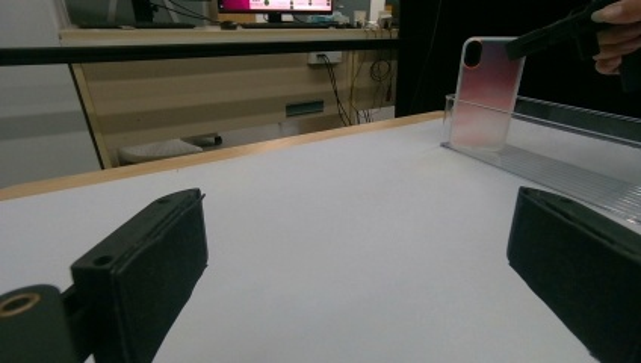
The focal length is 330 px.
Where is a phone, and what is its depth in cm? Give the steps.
Location: (490, 71)
Opposite edges: (478, 149), (496, 37)
Size in the image = sqrt((496 - 478)^2 + (149 - 37)^2) = 113 px
Actual size: about 14.1 cm
Depth = focal length * actual size / size in the image = 330 * 14.1 / 113 = 41.2 cm
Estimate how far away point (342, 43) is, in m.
1.253
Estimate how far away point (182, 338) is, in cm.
19.0
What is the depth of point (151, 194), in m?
0.344
